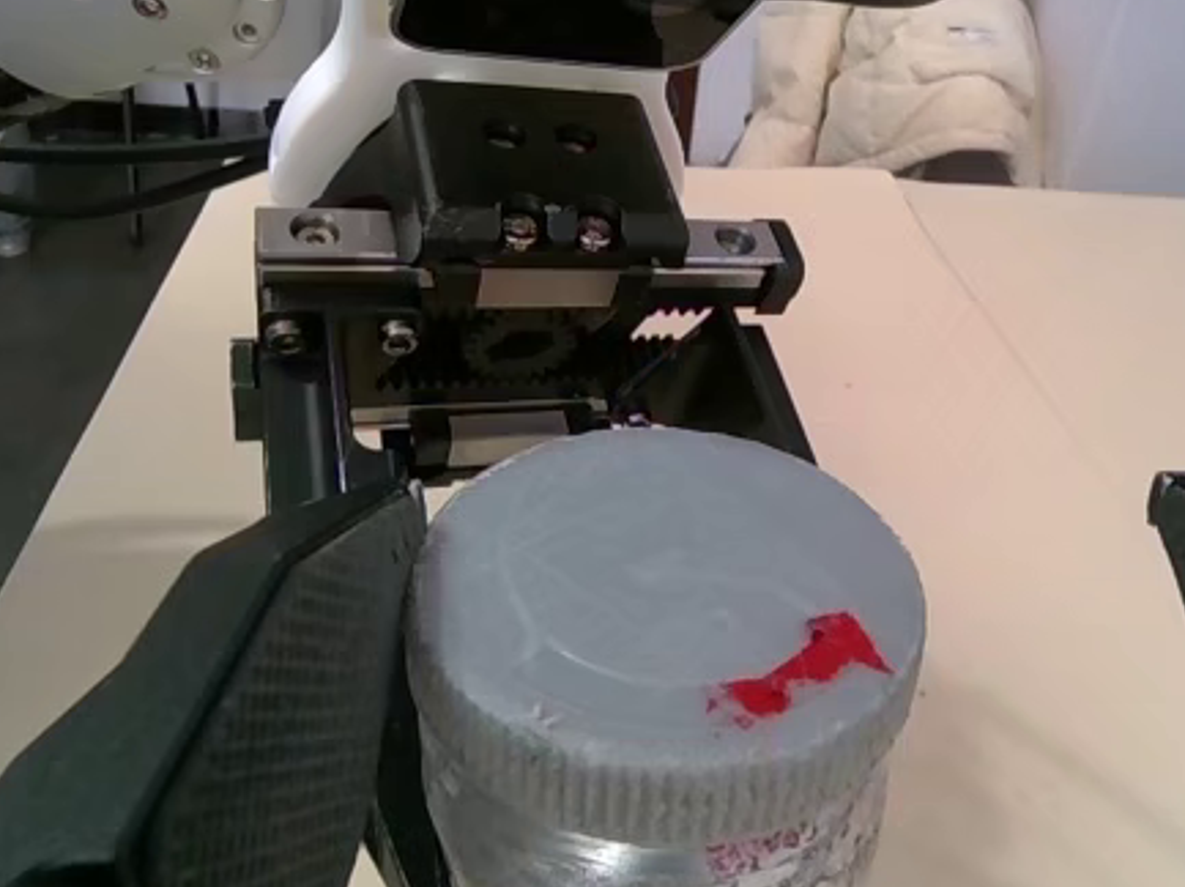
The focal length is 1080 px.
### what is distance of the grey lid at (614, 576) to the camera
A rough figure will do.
approximately 4 in

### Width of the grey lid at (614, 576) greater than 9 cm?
no

